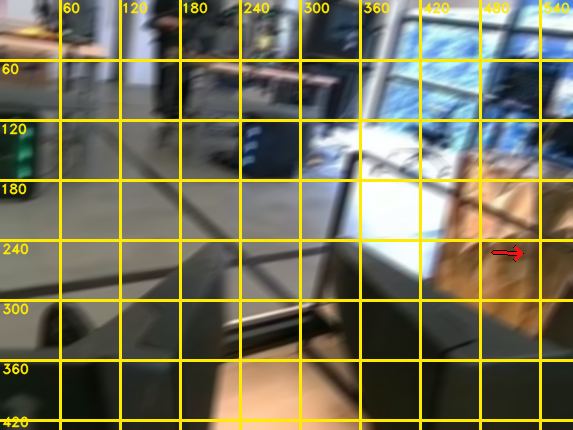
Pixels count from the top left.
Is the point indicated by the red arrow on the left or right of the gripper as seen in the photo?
right

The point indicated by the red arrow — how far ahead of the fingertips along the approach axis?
131 mm

